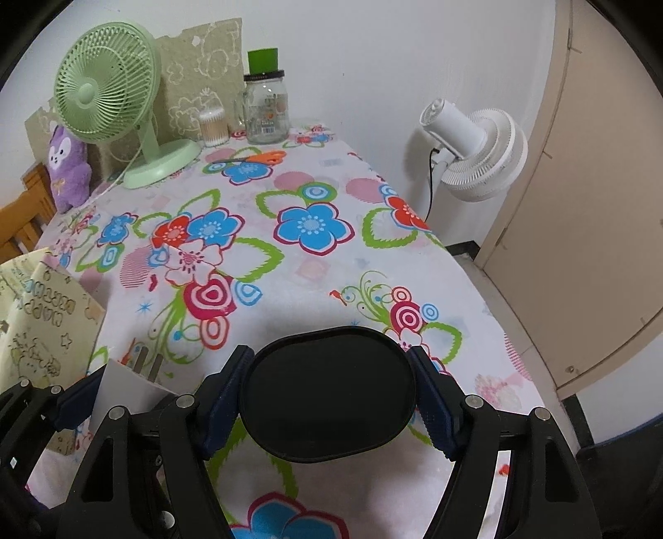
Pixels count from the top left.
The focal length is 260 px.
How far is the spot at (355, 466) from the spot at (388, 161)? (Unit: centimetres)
about 74.3 centimetres
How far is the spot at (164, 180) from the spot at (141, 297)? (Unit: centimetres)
about 25.7 centimetres
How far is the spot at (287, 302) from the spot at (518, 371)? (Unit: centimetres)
about 20.4 centimetres
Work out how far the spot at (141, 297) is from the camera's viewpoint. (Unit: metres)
about 0.198 metres
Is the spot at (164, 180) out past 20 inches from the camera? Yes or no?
no
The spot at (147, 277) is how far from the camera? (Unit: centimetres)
about 21.1 centimetres
